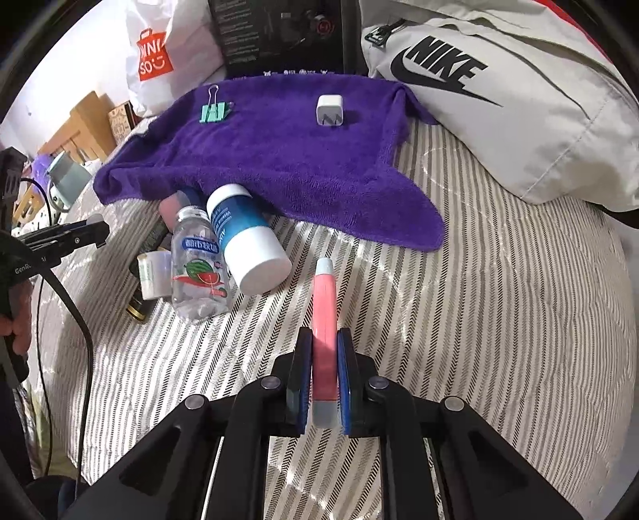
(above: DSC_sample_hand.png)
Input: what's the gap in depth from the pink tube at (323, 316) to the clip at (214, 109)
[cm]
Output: 13.5 centimetres.
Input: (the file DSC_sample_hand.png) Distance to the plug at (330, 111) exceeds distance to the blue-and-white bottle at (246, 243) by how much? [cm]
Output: 7.8 centimetres.
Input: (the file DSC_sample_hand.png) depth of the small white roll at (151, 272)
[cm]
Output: 13.7 centimetres.
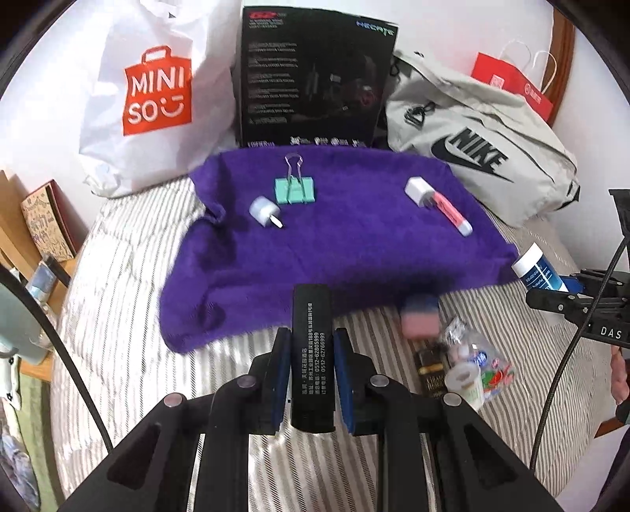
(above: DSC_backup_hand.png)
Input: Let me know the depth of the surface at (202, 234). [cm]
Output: 17.8 centimetres.
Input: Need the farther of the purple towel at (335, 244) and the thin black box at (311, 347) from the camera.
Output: The purple towel.
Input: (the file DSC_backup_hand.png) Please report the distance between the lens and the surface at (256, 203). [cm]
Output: 22.1 centimetres.
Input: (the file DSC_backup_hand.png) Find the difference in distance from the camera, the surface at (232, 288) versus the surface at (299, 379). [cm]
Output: 5.0 centimetres.
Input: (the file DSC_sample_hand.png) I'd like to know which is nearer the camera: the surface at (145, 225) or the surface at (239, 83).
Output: The surface at (145, 225).
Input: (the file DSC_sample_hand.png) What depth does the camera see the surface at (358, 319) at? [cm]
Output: 14.4 centimetres.
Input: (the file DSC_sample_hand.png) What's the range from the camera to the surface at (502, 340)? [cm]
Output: 12.8 centimetres.
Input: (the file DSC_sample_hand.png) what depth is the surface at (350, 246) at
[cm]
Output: 16.6 centimetres.
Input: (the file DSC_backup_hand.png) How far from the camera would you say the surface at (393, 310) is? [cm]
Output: 19.8 centimetres.
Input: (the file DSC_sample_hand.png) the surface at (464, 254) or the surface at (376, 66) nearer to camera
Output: The surface at (464, 254).
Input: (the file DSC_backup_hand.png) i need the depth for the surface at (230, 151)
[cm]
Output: 26.1 centimetres.
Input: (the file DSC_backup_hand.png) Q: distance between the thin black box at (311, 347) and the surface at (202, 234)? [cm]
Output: 12.7 centimetres.
